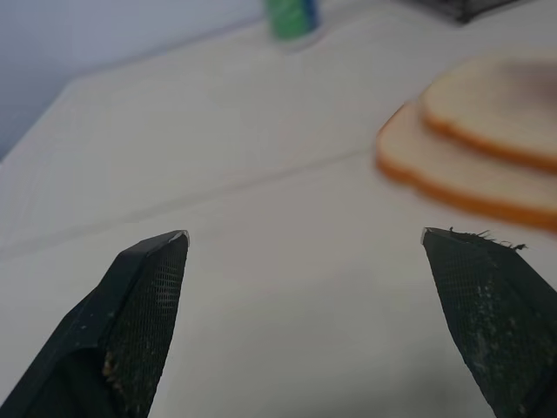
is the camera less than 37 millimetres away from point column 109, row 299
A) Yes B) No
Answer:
B) No
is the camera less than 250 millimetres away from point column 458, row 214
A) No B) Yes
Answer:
B) Yes
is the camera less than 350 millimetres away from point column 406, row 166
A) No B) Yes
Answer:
B) Yes
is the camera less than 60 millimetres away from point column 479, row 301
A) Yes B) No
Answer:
B) No
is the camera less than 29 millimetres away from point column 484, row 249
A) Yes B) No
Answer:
B) No
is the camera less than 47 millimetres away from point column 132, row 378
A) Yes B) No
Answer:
B) No
